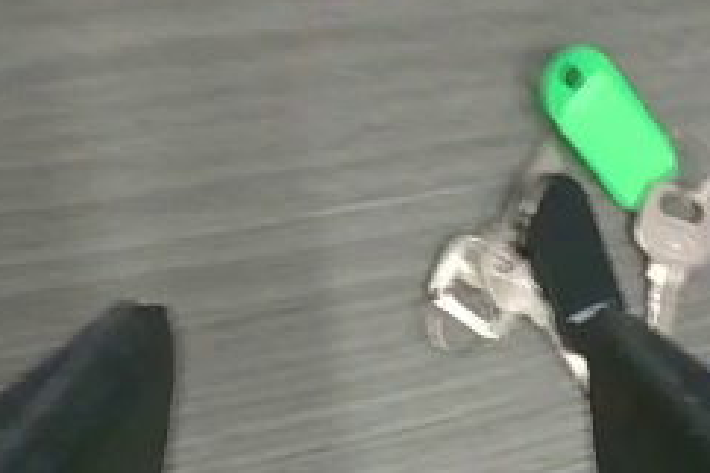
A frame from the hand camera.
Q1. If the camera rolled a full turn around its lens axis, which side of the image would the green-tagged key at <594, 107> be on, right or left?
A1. right

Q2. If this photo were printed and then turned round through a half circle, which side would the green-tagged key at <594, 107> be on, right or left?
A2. left

